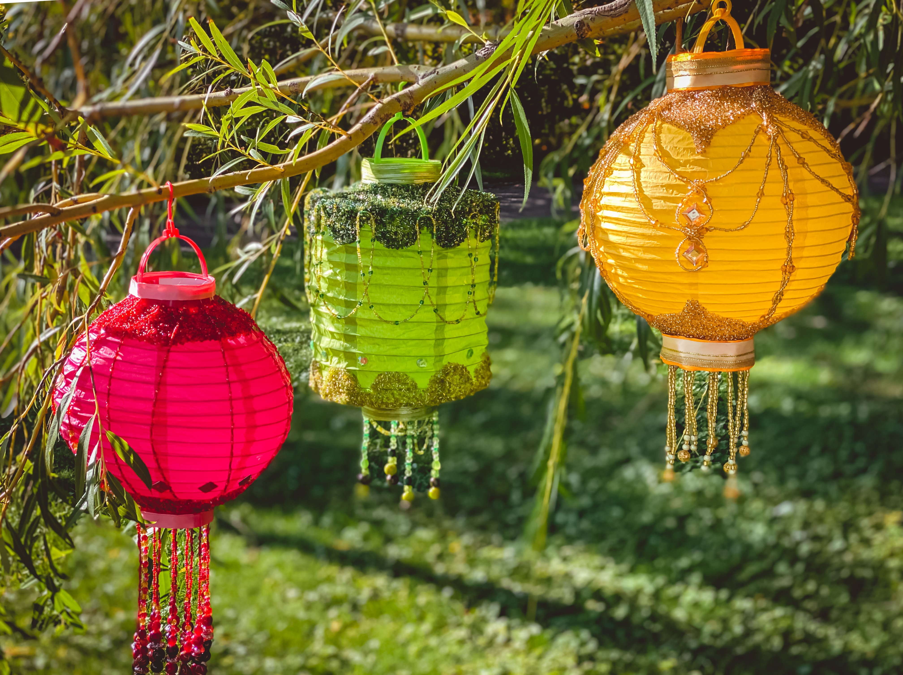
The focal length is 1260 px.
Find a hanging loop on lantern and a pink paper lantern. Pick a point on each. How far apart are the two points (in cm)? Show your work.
Hanging loop on lantern: at (172, 278), depth ~ 100.2 cm
Pink paper lantern: at (181, 392), depth ~ 92.5 cm
Difference across the image ~ 9.0 cm
Depth difference = 100.2 - 92.5 = 7.7 cm
Straight-line distance = sqrt(difference across the image**2 + depth difference**2) = sqrt(9.0**2 + 7.7**2) = 11.8 cm
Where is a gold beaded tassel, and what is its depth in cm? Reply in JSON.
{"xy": [671, 426], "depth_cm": 102.7}
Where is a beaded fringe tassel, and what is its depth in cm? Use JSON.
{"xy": [692, 430], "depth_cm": 102.3}
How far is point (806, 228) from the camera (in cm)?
93.6
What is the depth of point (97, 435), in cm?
92.9
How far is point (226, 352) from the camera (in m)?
0.943
